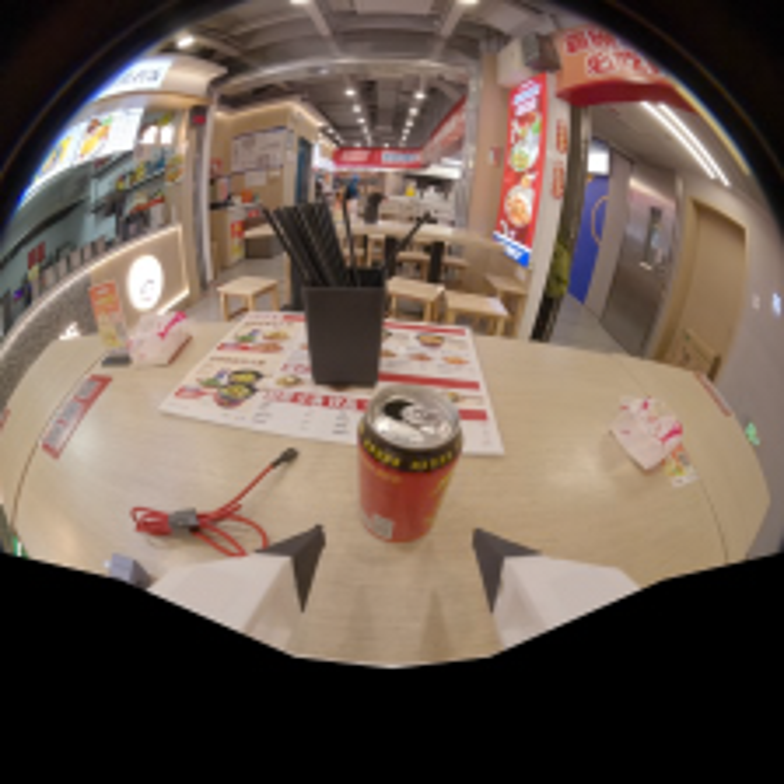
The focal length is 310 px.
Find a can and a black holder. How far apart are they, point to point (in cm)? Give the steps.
Can: at (407, 463), depth ~ 16.0 cm
Black holder: at (344, 334), depth ~ 32.7 cm
Difference in the image plane ~ 11.9 cm
Depth difference = 32.7 - 16.0 = 16.7 cm
Total distance = sqrt(difference in the image plane**2 + depth difference**2) = sqrt(11.9**2 + 16.7**2) = 20.5 cm
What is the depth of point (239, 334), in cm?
46.6
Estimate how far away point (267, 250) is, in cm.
382.4
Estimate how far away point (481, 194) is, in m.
2.118
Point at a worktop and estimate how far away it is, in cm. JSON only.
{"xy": [561, 498], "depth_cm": 25.9}
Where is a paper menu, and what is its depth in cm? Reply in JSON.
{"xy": [264, 390], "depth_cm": 35.6}
